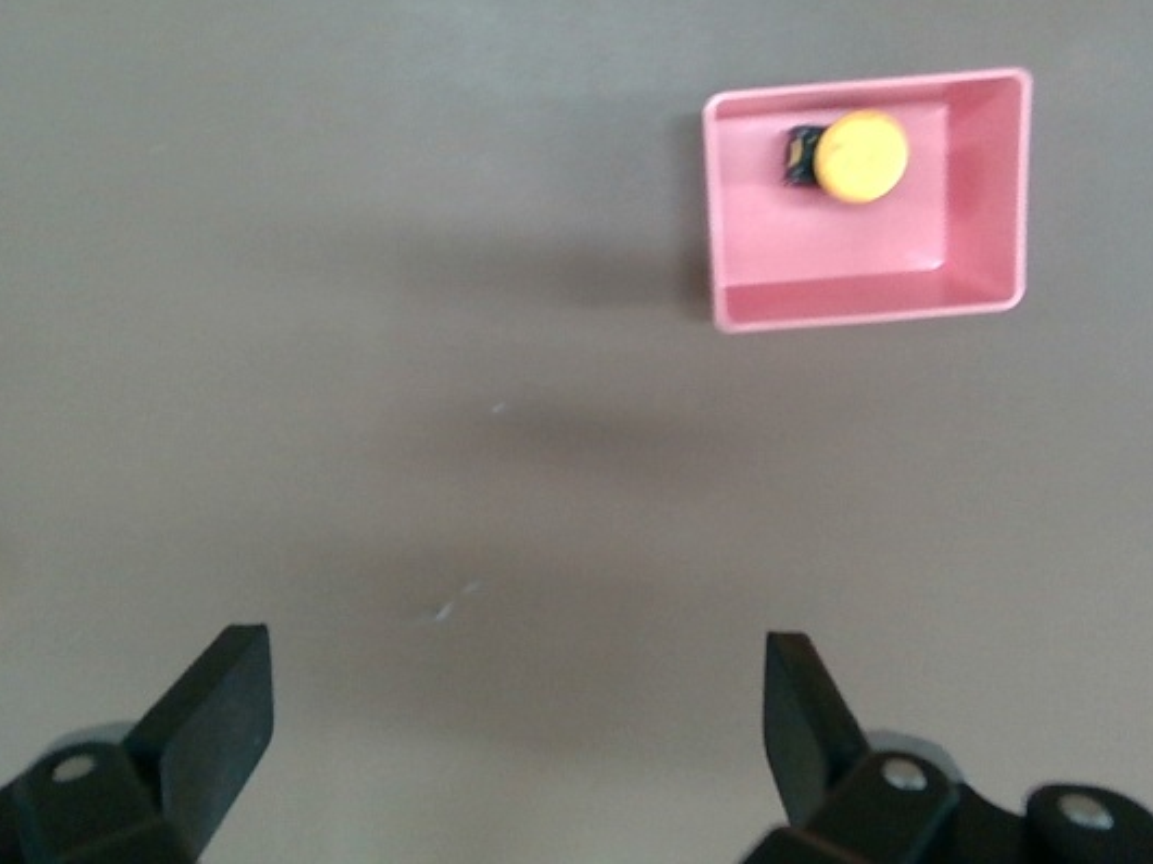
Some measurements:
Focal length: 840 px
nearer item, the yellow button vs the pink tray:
the yellow button
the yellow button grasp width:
4 centimeters
